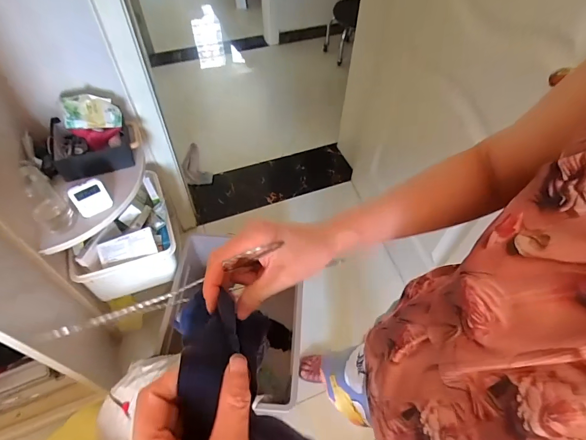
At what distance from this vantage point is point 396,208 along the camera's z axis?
0.368 m

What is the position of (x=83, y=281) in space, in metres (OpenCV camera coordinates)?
(-0.537, 0.159, 0.919)

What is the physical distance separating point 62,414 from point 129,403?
373mm

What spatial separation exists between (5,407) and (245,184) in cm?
111.2

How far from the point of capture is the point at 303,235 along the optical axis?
13.04 inches

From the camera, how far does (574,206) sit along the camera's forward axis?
0.693 feet

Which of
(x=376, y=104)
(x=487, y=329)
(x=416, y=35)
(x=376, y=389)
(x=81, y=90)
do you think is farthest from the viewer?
(x=376, y=104)

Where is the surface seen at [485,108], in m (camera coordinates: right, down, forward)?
(0.768, -0.445, 1.429)

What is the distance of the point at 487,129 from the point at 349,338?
104.5 centimetres

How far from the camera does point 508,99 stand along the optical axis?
1.396 m

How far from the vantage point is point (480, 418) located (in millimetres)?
250

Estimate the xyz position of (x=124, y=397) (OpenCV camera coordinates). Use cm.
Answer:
(-38.5, 40.5, 81.7)

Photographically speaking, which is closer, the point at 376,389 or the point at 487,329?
the point at 487,329

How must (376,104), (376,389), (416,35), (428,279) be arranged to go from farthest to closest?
(376,104)
(416,35)
(428,279)
(376,389)

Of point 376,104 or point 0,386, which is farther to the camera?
point 376,104

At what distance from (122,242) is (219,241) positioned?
0.285 m

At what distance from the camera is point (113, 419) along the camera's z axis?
825 millimetres

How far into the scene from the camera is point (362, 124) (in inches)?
59.57

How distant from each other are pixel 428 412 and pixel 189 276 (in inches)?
33.46

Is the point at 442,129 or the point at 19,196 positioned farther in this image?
the point at 442,129

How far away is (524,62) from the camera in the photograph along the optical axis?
4.178 feet

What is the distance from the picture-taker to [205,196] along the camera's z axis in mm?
1618

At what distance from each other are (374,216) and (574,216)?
0.577 ft
